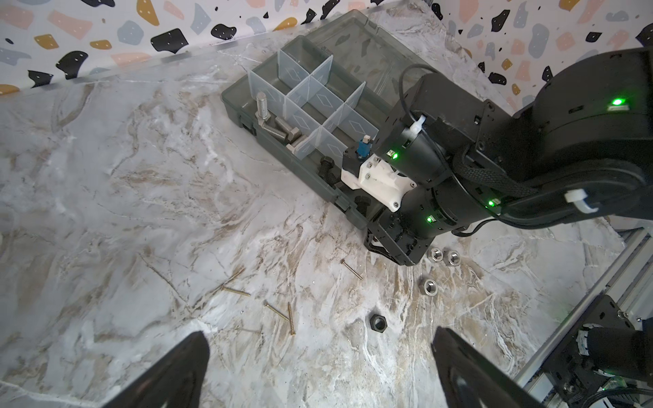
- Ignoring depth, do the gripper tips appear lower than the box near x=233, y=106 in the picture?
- Yes.
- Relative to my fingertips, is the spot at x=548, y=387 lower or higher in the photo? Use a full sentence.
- In the photo, the spot at x=548, y=387 appears lower than the fingertips.
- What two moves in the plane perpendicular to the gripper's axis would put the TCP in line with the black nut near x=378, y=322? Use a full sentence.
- The in-plane displacement from the gripper axis to the black nut near x=378, y=322 amounts to 8.2 cm right and 19.1 cm down.
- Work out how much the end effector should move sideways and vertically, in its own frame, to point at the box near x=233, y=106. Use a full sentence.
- To line the gripper up with the box near x=233, y=106 in its own frame, it should move 13.1 cm left and 6.7 cm up.
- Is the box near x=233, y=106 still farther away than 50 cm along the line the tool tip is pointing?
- No
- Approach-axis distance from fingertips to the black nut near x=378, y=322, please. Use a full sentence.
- Ignoring sideways offset, the black nut near x=378, y=322 is ahead of the fingertips along the gripper's axis by 16.9 cm.
